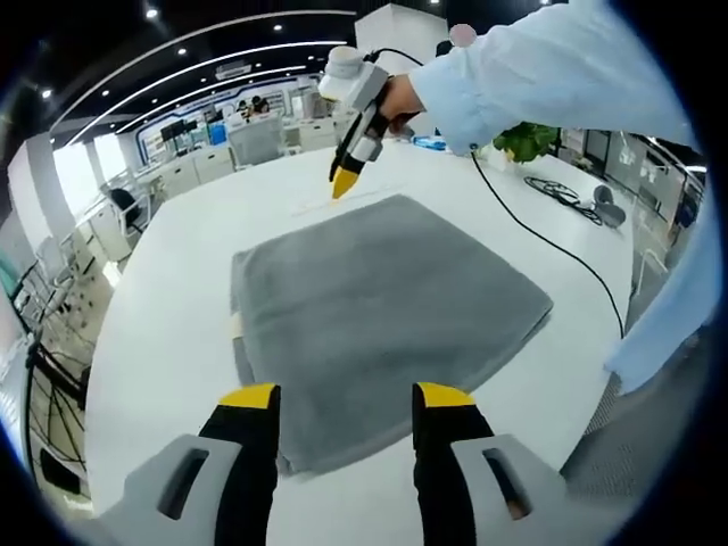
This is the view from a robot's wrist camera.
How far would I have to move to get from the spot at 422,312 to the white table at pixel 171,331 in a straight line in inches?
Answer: The distance is about 13.0 in.
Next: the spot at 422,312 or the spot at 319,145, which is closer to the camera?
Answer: The spot at 422,312, by the look of it.
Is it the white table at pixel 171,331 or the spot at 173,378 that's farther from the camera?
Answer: The white table at pixel 171,331 is deeper.
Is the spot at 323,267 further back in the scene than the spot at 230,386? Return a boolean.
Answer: true
